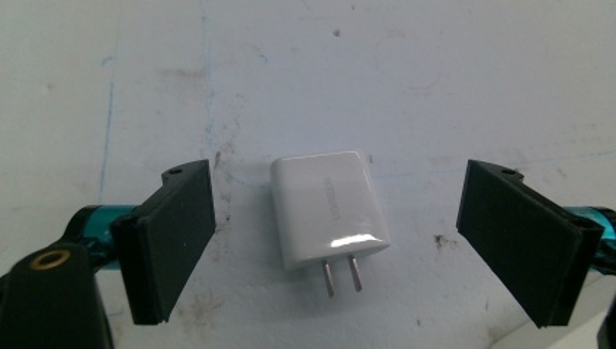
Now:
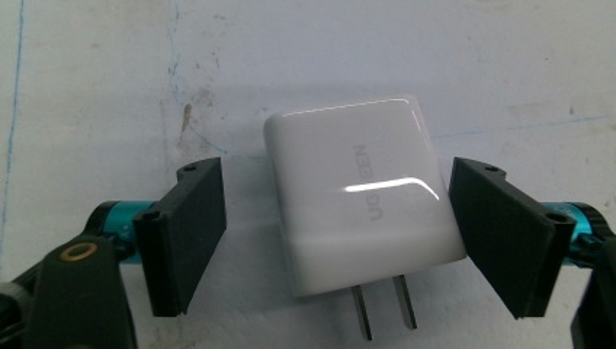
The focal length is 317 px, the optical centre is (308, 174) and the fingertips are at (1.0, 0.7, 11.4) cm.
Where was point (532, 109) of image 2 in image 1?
[445, 160]
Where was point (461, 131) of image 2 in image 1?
[398, 173]
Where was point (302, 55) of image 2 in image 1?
[294, 122]
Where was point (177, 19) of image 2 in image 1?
[212, 96]
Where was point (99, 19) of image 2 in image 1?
[161, 95]
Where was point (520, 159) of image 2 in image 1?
[437, 192]
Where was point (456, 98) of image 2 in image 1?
[395, 151]
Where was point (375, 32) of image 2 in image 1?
[342, 107]
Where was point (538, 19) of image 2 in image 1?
[450, 101]
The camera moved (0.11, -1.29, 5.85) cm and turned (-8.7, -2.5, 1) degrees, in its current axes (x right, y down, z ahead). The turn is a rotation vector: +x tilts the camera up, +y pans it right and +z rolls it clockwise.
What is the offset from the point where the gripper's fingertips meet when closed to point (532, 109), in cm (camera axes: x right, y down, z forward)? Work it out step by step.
Same point in image 1: (445, 160)
Lens distortion: small
Without the rotation = (445, 160) rotated by (8.7, 2.5, -1) degrees = (464, 108)
Disparity in x = 464 − 532 = -68 px
Pixels from centre = 464 − 308 = 156 px
Depth = (focal length × move right − pixels from centre × move ahead) ÷ disparity = (317 × 0.11 − 156 × 5.85) ÷ (-68) = (34.87 − 912.6) ÷ (-68) = -877.73 ÷ (-68) = 12.9 cm
Right of the camera = (x − centre x) × depth ÷ focal length = (532 − 308) × 12.9 ÷ 317 = 9.1 cm
Down from the camera = (y − centre y) × depth ÷ focal length = (109 − 174) × 12.9 ÷ 317 = -2.6 cm
From the fingertips = (right, down, depth) − fingertips = (9.1, -2.6, 12.9) − (1.0, 0.7, 11.4) = (8.1, -3.3, 1.5) cm
Between the fingers? no
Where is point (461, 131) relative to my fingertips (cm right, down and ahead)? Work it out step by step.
Same point in image 1: (398, 173)
Lens distortion: small
Without the rotation = (398, 173) rotated by (8.7, 2.5, -1) degrees = (414, 122)
Disparity in x = 414 − 461 = -47 px
Pixels from centre = 414 − 308 = 106 px
Depth = (focal length × move right − pixels from centre × move ahead) ÷ disparity = (317 × 0.11 − 106 × 5.85) ÷ (-47) = (34.87 − 620.1) ÷ (-47) = -585.23 ÷ (-47) = 12.5 cm
Right of the camera = (x − centre x) × depth ÷ focal length = (461 − 308) × 12.5 ÷ 317 = 6.0 cm
Down from the camera = (y − centre y) × depth ÷ focal length = (131 − 174) × 12.5 ÷ 317 = -1.7 cm
From the fingertips = (right, down, depth) − fingertips = (6.0, -1.7, 12.5) − (1.0, 0.7, 11.4) = (5.0, -2.4, 1.1) cm
Between the fingers? no
